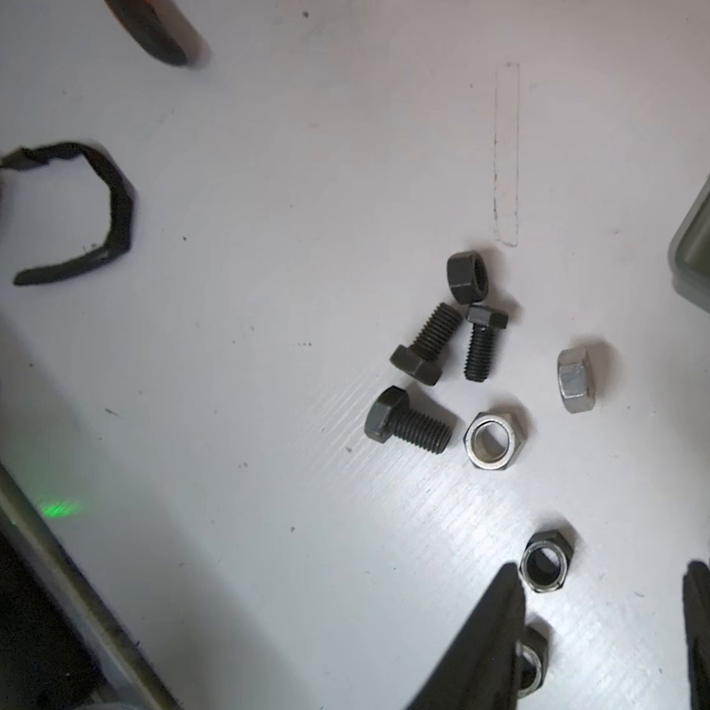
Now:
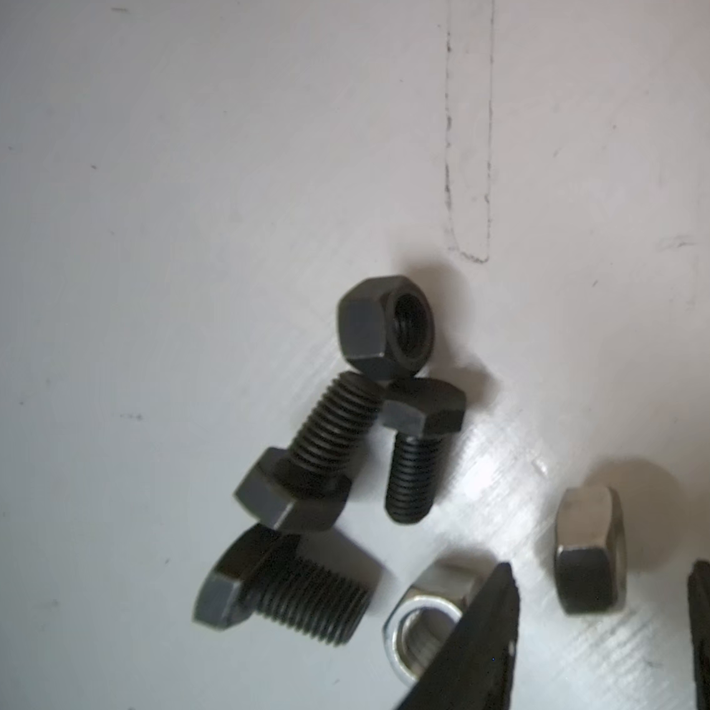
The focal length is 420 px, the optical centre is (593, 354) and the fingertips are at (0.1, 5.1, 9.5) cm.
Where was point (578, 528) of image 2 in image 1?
[567, 359]
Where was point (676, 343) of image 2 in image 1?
[615, 282]
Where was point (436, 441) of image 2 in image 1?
[494, 333]
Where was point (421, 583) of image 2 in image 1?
[484, 413]
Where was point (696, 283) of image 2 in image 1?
[624, 251]
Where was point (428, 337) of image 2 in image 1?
[486, 284]
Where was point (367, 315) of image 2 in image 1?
[462, 266]
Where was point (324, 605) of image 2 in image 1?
[428, 431]
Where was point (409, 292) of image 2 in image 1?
[478, 259]
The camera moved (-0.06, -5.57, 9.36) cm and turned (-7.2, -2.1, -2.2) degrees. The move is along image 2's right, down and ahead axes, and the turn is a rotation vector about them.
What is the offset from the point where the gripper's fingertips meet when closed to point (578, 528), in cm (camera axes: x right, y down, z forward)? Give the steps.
Same point in image 1: (567, 359)
Lens distortion: small
With the camera's turn undone = (567, 359) rotated by (7.2, 2.1, 2.2) degrees = (583, 305)
Disparity in y = 305 - 528 = -223 px
Pixels from centre = 305 - 354 = -49 px
Depth = (focal length * move down - pixels from centre * move ahead) / disparity = (420 * (-5.57) - (-49) * 9.36) / (-223) = (-2339.4 - (-458.64)) / (-223) = -1880.76 / (-223) = 8.4 cm
Right of the camera ≈ -0.3 cm
Down from the camera ≈ 3.3 cm
From the fingertips = (right, down, depth) - fingertips = (-0.3, 3.3, 8.4) - (0.1, 5.1, 9.5) = (-0.4, -1.8, -1.1) cm
Would the fingertips close on that exact spot? no
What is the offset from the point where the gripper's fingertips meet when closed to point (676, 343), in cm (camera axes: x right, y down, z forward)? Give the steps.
Same point in image 1: (615, 282)
Lens distortion: small, but non-square pixels can throw off triangulation
Depth ≈ 10.6 cm
Right of the camera = (x - centre x) * depth / focal length = (676 - 593) * 10.6 / 420 = 2.1 cm
Down from the camera = (y - centre y) * depth / focal length = (343 - 354) * 10.6 / 420 = -0.3 cm
From the fingertips = (right, down, depth) - fingertips = (2.1, -0.3, 10.6) - (0.1, 5.1, 9.5) = (2.0, -5.4, 1.1) cm
Would the fingertips close on that exact spot? no
